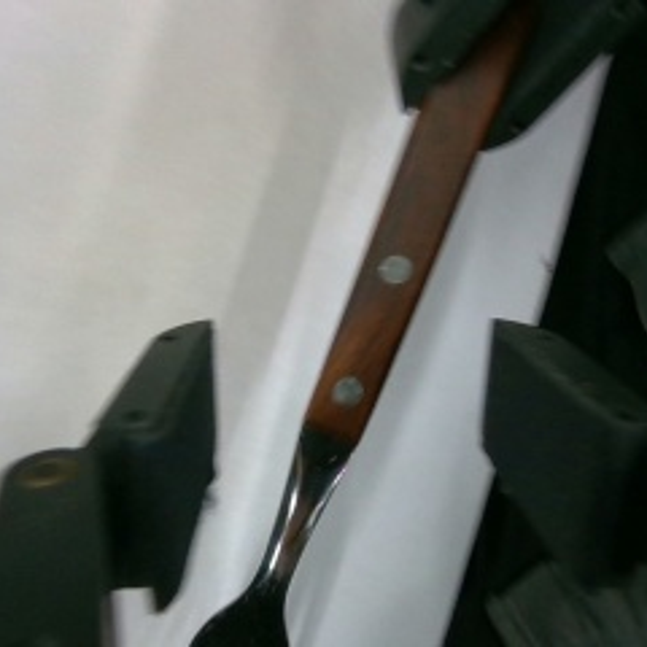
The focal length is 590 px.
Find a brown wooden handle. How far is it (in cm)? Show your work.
Pixel: (462, 106)
Edges: (387, 202), (445, 226)
Size in pixels = √((445 − 387)² + (226 − 202)²) = 63 px
Real size ≈ 1.3 cm
Distance = focal length × real size ÷ size in pixels = 590 × 1.3 ÷ 63 = 12.2 cm
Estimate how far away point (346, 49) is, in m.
0.18
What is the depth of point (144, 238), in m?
0.17
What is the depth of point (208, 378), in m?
0.10
